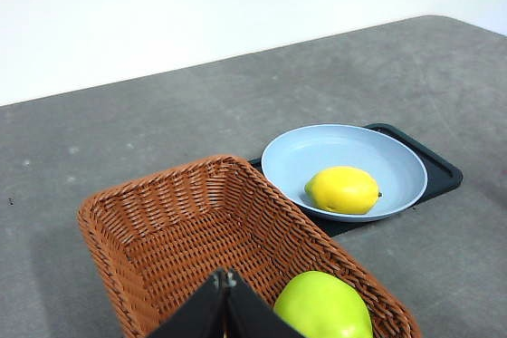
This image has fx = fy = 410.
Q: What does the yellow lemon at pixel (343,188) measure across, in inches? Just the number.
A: 2.2
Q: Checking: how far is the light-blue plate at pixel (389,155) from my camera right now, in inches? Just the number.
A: 22.1
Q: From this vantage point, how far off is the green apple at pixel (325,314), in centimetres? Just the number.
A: 29.3
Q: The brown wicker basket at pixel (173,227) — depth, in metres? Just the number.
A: 0.467
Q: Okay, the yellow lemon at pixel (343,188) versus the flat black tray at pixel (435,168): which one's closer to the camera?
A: yellow lemon
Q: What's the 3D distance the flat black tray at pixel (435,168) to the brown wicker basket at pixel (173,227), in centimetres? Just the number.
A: 36.4
